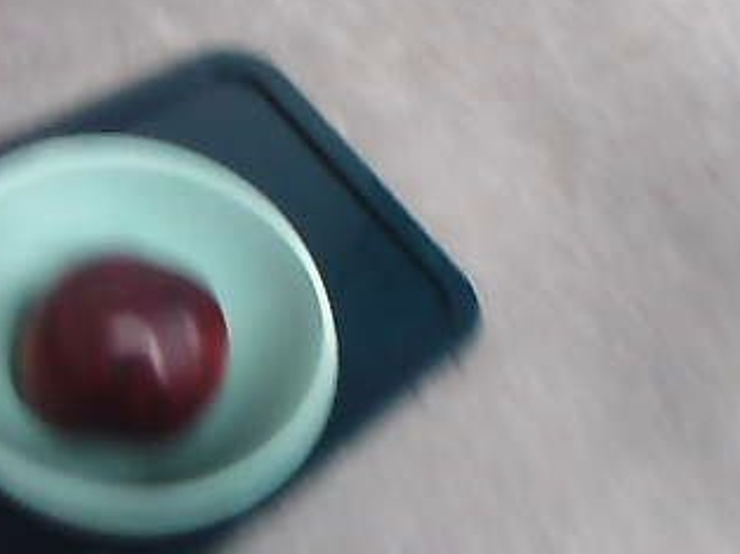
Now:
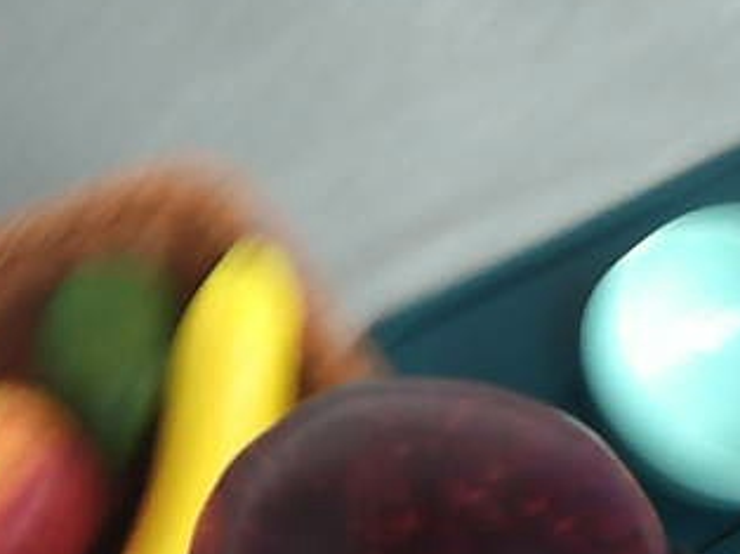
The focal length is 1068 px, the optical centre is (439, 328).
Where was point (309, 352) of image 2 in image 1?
out of view
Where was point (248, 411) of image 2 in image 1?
out of view
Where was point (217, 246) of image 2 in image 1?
out of view
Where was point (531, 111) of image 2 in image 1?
out of view
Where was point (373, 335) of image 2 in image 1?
out of view
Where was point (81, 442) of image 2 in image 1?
out of view
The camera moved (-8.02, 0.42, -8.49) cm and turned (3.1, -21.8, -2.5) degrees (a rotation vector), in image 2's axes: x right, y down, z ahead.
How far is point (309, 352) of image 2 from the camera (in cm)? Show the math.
Same point in image 1: out of view, so can't triangulate
Depth by eye ≈ 40.3 cm
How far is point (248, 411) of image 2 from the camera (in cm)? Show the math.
Same point in image 1: out of view, so can't triangulate
Depth by eye ≈ 37.4 cm
